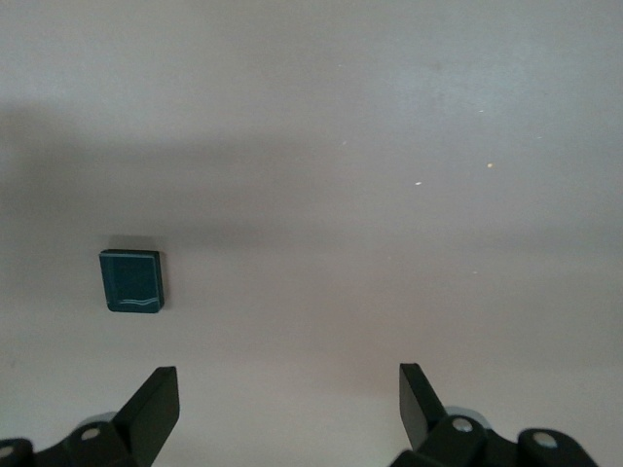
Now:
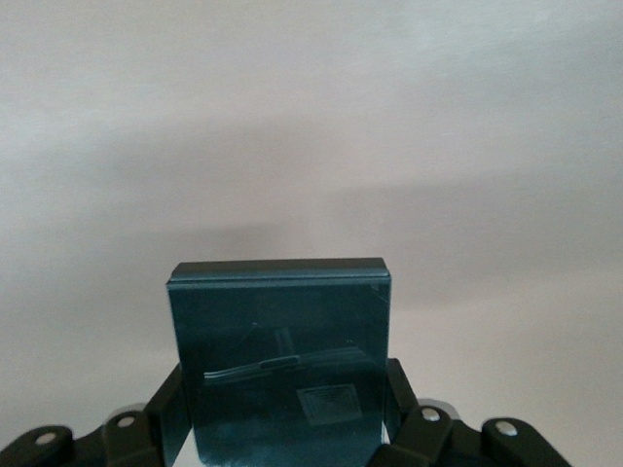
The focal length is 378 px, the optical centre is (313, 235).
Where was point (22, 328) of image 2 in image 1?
[71, 240]
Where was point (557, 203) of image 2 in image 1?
[355, 231]
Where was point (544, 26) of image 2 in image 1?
[349, 145]
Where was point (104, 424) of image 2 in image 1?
on the gripper
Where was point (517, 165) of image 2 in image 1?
[335, 207]
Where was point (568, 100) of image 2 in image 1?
[360, 181]
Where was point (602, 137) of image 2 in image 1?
[377, 202]
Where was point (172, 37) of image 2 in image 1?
[179, 116]
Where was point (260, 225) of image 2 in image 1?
[204, 211]
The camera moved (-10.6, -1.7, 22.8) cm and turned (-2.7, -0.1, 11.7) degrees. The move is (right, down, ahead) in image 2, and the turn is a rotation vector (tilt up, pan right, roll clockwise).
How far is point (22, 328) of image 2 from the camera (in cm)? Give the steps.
Same point in image 1: (71, 240)
Lens distortion: small
With the camera's turn undone = (71, 240) rotated by (2.7, 0.1, -11.7) degrees = (77, 271)
Shift in y = 271 - 328 = -57 px
Pixels from centre = 271 - 235 = 36 px
Depth = (focal length * move down - pixels from centre * move ahead) / shift = (378 * (-1.7) - 36 * 22.8) / (-57) = (-642.6 - 820.8) / (-57) = -1463.4 / (-57) = 25.7 cm
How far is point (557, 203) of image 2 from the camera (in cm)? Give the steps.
Same point in image 1: (355, 231)
Lens distortion: small
With the camera's turn undone = (355, 231) rotated by (2.7, 0.1, -11.7) degrees = (352, 205)
Shift in x = 352 - 557 = -205 px
Pixels from centre = 352 - 313 = 39 px
Depth = (focal length * move right - pixels from centre * move ahead) / shift = (378 * (-10.6) - 39 * 22.8) / (-205) = (-4006.8 - 889.2) / (-205) = -4896 / (-205) = 23.9 cm
